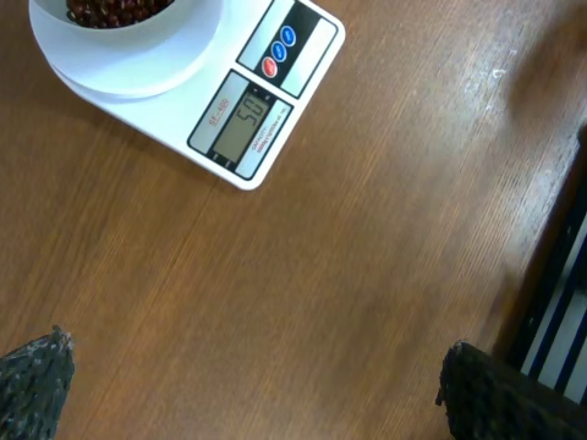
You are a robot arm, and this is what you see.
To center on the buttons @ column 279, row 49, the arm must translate right.
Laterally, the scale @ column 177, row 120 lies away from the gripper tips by 63 millimetres to the left.
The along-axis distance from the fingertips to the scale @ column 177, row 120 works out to 225 millimetres.
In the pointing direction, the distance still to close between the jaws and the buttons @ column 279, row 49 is 259 millimetres.
